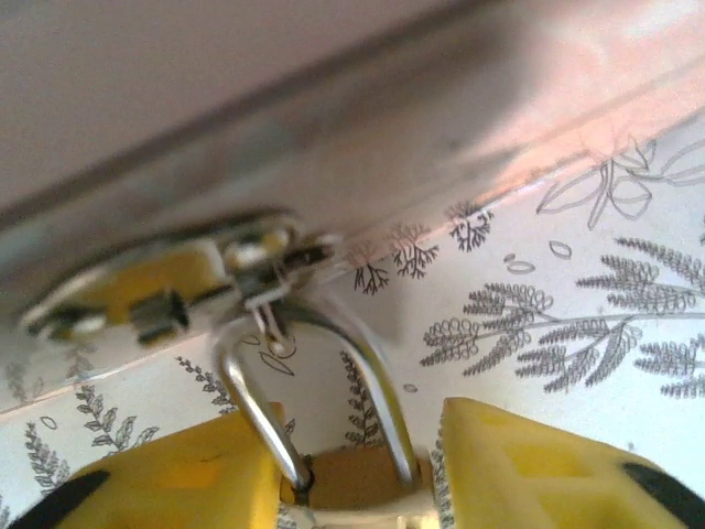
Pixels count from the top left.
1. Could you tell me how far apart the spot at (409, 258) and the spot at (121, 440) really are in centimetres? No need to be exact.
9 cm
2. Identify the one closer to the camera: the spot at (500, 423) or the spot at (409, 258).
the spot at (500, 423)
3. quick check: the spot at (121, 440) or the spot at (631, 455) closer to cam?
the spot at (631, 455)
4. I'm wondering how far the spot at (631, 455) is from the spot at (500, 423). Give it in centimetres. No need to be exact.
2 cm
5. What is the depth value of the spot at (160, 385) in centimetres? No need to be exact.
11 cm
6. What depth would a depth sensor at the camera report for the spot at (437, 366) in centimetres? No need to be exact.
10 cm
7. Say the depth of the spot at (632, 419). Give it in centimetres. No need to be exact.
10 cm
